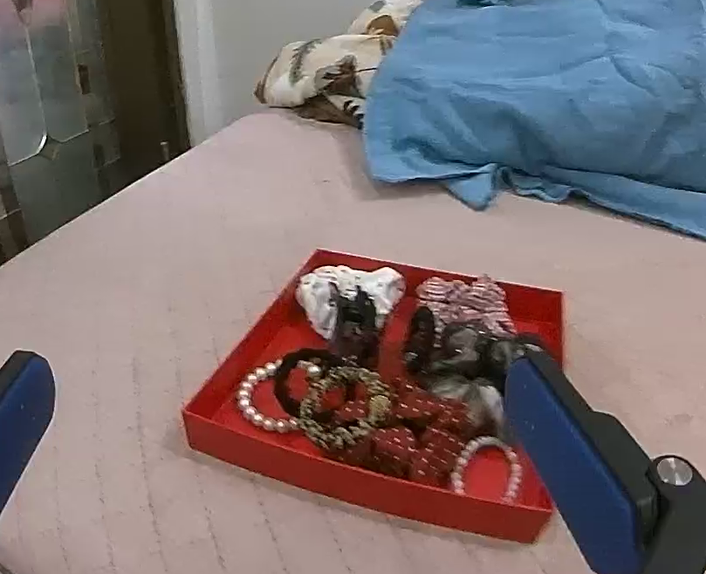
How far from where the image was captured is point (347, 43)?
880 mm

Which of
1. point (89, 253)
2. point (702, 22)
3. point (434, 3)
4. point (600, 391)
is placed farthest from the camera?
point (434, 3)

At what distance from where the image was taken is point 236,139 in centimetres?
85.2

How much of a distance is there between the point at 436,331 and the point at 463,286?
0.08 meters

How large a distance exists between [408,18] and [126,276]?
651 mm

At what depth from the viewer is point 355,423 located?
0.33 metres

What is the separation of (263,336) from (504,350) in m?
0.18

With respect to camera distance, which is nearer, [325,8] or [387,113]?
[387,113]

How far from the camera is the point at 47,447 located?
331 millimetres

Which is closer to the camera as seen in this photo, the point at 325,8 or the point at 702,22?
the point at 702,22

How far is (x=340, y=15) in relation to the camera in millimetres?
1060

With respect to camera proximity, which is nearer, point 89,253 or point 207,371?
point 207,371

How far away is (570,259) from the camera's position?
0.57m

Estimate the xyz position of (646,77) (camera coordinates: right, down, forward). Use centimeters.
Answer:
(41.6, -26.6, 62.0)

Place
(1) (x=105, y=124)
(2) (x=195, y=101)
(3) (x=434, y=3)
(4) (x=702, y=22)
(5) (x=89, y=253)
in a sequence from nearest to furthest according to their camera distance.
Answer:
(5) (x=89, y=253) < (4) (x=702, y=22) < (3) (x=434, y=3) < (1) (x=105, y=124) < (2) (x=195, y=101)

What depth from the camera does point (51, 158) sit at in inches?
36.33

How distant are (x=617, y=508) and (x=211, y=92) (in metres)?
1.37

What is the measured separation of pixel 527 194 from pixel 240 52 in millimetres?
843

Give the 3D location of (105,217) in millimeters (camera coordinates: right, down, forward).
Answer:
(-320, -84, 638)

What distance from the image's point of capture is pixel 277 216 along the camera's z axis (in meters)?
0.64

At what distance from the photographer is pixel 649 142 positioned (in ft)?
2.06

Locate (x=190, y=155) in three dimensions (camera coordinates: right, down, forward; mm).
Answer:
(-259, -208, 811)

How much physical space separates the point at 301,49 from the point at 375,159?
380 mm
